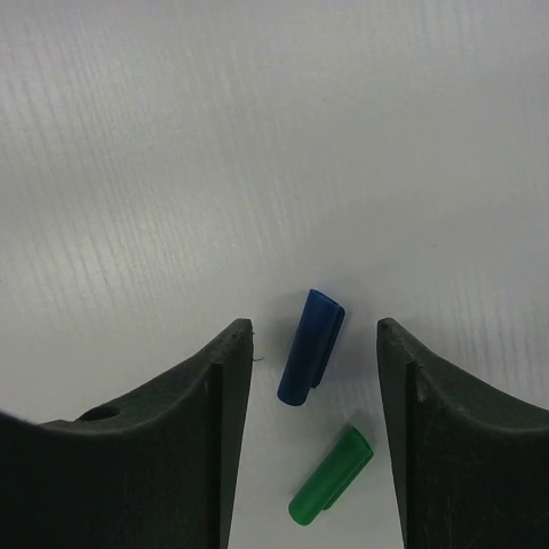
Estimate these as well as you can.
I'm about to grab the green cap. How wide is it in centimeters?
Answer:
1.3 cm
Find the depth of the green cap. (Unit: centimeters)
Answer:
16.2 cm
